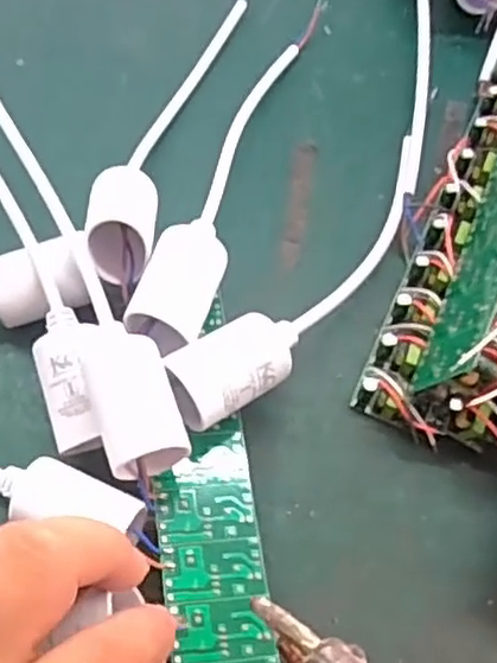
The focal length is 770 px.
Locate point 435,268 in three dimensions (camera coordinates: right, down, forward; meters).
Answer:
(0.077, -0.025, 0.336)

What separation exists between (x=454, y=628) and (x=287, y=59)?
275mm

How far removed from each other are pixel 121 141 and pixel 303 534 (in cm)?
19.3

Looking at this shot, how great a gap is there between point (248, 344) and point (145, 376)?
0.04m

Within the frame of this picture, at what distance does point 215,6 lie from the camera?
420 mm

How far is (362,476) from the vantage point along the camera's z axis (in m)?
0.30

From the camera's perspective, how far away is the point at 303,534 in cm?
28.5

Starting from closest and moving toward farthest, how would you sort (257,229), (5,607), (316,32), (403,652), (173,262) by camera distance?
1. (5,607)
2. (403,652)
3. (173,262)
4. (257,229)
5. (316,32)

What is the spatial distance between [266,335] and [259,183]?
0.361 feet

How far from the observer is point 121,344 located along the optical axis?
26.9 centimetres

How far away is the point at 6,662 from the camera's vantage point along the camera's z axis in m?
0.19

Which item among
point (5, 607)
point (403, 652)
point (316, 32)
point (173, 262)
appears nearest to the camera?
point (5, 607)

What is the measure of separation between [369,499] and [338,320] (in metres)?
0.08

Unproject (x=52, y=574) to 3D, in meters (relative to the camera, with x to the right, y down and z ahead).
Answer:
(-0.051, 0.064, 0.194)

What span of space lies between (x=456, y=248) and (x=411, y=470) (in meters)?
0.10

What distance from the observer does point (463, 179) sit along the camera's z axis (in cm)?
36.4

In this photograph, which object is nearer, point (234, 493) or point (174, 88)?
point (234, 493)

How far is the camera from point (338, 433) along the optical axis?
0.31m

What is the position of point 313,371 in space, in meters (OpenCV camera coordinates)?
(0.026, 0.017, 0.321)

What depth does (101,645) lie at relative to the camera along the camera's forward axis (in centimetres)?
19.3

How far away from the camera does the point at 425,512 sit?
0.29m

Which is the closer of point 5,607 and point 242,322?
point 5,607
